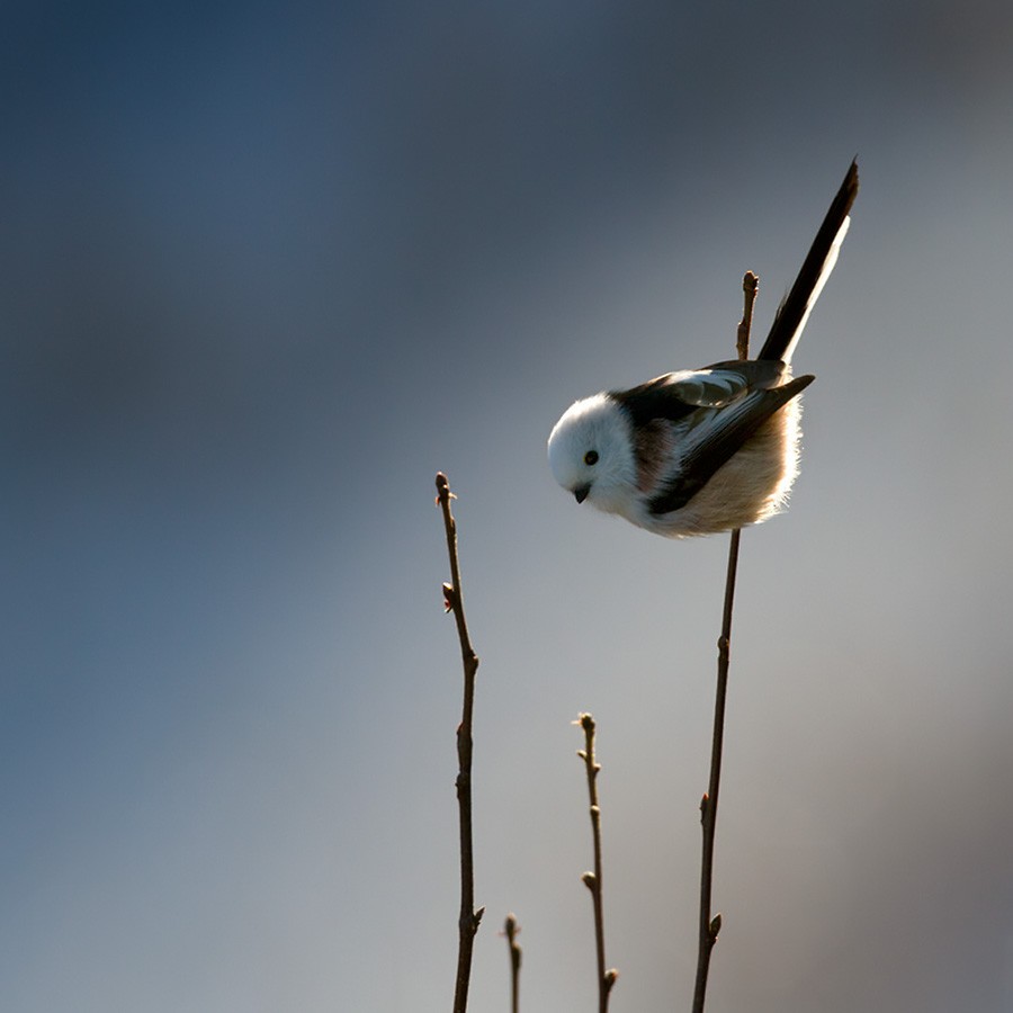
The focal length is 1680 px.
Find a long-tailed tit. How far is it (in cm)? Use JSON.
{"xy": [704, 426], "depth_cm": 48.2}
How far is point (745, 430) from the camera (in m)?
0.476
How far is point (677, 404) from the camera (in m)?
0.489
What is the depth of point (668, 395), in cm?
49.0
